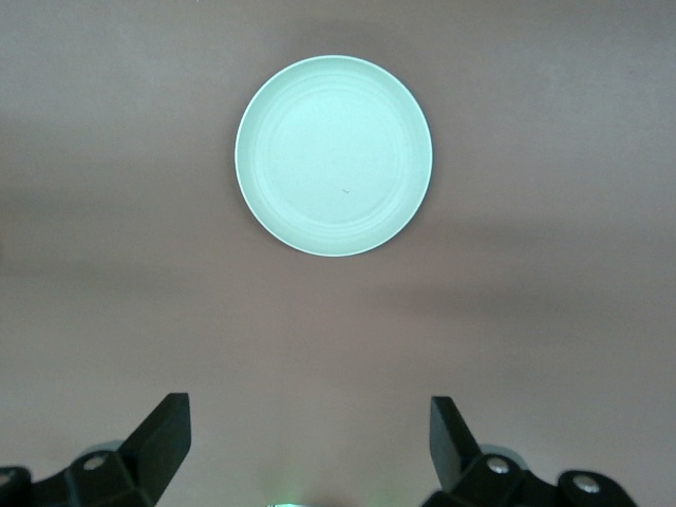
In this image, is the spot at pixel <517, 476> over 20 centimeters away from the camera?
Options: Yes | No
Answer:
No
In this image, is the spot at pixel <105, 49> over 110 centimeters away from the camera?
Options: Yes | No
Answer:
No
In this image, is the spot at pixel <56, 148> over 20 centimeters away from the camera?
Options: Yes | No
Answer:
Yes
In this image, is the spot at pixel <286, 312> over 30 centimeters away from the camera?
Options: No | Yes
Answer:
Yes
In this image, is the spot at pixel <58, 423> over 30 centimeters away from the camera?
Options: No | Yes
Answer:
Yes
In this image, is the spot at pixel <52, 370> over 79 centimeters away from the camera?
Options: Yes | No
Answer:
No
